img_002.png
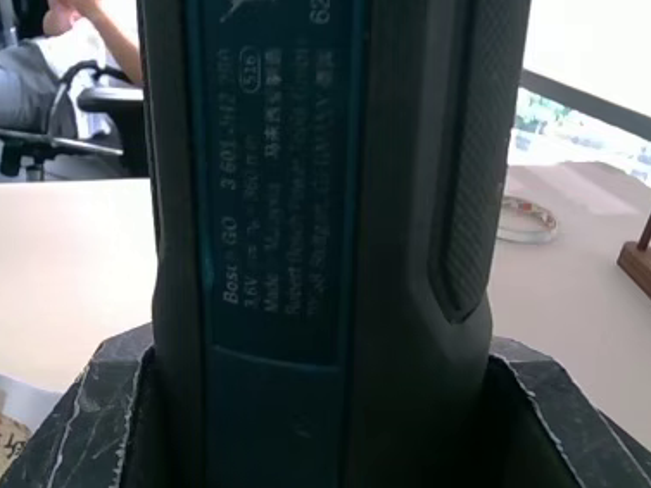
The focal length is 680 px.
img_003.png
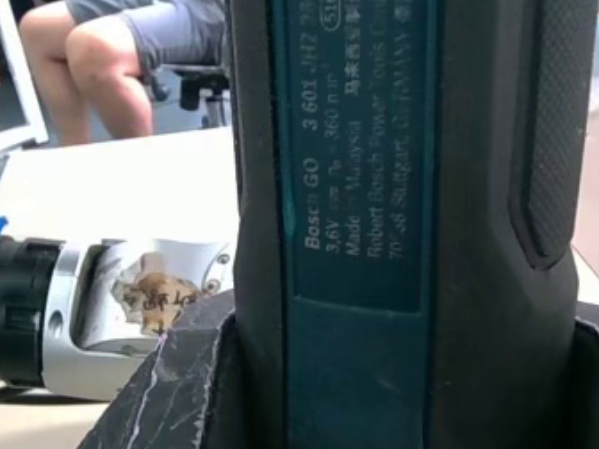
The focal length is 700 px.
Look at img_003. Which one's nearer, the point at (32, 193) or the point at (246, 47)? The point at (246, 47)
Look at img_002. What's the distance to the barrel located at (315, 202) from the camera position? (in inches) Around 2.3 inches
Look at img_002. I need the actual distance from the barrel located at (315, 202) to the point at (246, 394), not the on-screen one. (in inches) Around 0.8 inches
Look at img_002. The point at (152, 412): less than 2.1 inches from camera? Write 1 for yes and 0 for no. 0
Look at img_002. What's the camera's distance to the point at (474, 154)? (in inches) Around 2.5 inches
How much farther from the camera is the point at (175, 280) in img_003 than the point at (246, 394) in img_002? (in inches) 7.7 inches
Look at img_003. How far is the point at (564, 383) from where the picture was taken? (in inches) Around 3.0 inches
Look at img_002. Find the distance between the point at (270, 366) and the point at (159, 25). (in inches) Around 1.3 inches
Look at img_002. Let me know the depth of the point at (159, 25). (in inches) Around 2.4 inches
